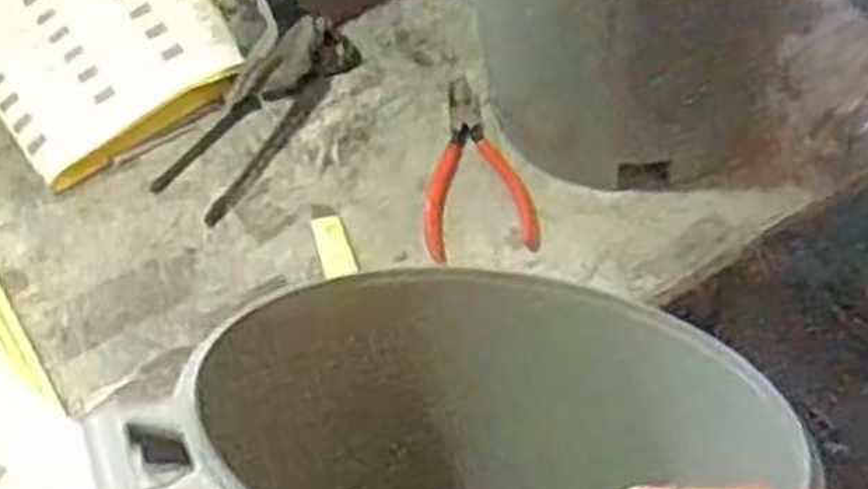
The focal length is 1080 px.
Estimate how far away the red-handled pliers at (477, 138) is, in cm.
77.7
